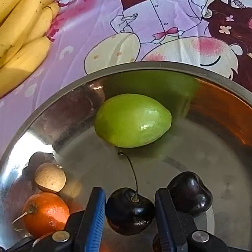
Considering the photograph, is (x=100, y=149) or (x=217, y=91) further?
(x=100, y=149)

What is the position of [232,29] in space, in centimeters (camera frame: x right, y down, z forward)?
(10.3, -9.4, 18.6)

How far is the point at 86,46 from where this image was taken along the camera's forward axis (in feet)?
0.79

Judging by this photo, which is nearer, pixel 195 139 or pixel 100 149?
pixel 195 139

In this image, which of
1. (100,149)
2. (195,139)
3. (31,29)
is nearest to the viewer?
(195,139)

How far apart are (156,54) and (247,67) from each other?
3.23 inches

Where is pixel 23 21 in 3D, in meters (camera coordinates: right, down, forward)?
(-0.122, -0.126, 0.228)

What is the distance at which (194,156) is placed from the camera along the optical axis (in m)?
0.15

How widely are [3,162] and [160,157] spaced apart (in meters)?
0.13

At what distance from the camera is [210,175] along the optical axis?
0.476 ft

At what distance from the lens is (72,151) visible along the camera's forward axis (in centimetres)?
18.7

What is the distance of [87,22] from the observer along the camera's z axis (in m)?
0.27

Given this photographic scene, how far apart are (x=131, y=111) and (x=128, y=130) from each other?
1.3 centimetres

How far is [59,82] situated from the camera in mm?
220

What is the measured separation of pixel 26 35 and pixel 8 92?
76 millimetres

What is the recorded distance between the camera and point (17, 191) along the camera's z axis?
6.76 inches

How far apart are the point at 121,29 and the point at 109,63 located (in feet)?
0.19

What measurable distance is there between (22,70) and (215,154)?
0.23 m

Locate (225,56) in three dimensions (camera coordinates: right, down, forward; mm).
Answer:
(86, -61, 177)

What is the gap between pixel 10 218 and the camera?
16.1 centimetres

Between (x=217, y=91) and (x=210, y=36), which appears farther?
(x=210, y=36)

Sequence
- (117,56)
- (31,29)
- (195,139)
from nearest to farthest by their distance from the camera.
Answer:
(195,139), (117,56), (31,29)

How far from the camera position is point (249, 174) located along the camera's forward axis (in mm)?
133
